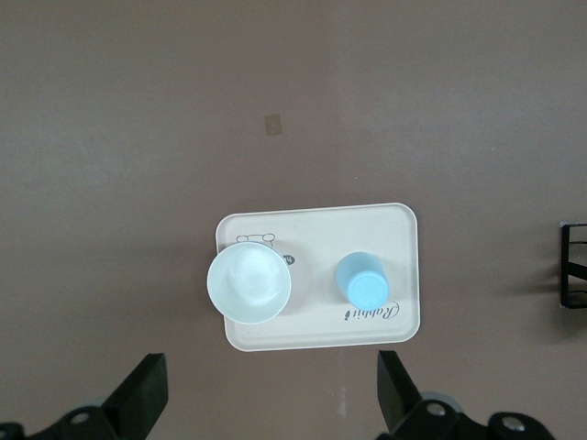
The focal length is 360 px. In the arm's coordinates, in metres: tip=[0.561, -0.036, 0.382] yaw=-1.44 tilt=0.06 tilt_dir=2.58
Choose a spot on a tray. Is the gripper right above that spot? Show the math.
Tray: pixel (313, 238)
Spot straight below the gripper: (299, 231)
Error right in the image ≈ 0.022 m
Error up in the image ≈ -0.011 m
Image right, in the arm's axes = (cos(yaw), sin(yaw)) = (cos(-1.44), sin(-1.44)) = (0.130, -0.991)
Image up, in the arm's axes = (-sin(yaw), cos(yaw)) = (0.991, 0.130)
Move = error right × image right + error up × image up = 0.022 × (0.130, -0.991) + (-0.011) × (0.991, 0.130) = (-0.008, -0.023) m
Target = tip + move = (0.561, -0.036) + (-0.008, -0.023) = (0.553, -0.059) m
Length of the move = √((-0.008)² + (-0.023)²) = 0.024 m
Lined up (within 0.02 m)? 0.024 ≥ 0.02, so no
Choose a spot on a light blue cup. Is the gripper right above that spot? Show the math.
Light blue cup: pixel (359, 275)
Spot straight below the gripper: (299, 231)
Error right in the image ≈ 0.082 m
Error up in the image ≈ -0.045 m
Image right, in the arm's axes = (cos(yaw), sin(yaw)) = (cos(-1.44), sin(-1.44)) = (0.130, -0.991)
Image up, in the arm's axes = (-sin(yaw), cos(yaw)) = (0.991, 0.130)
Move = error right × image right + error up × image up = 0.082 × (0.130, -0.991) + (-0.045) × (0.991, 0.130) = (-0.034, -0.087) m
Target = tip + move = (0.561, -0.036) + (-0.034, -0.087) = (0.527, -0.123) m
Length of the move = √((-0.034)² + (-0.087)²) = 0.093 m
Lined up (within 0.02 m)? 0.093 ≥ 0.02, so no
